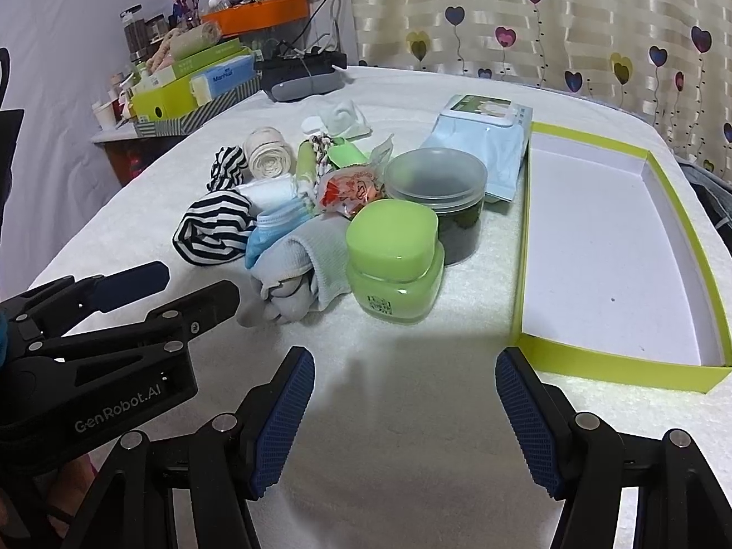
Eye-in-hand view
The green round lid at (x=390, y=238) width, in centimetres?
It's about 5 centimetres across.

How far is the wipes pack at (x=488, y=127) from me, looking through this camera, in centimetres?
Approximately 26 centimetres.

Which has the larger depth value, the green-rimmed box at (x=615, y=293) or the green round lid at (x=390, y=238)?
Farther: the green-rimmed box

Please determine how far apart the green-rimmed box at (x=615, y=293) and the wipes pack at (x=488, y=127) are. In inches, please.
Around 6 inches.

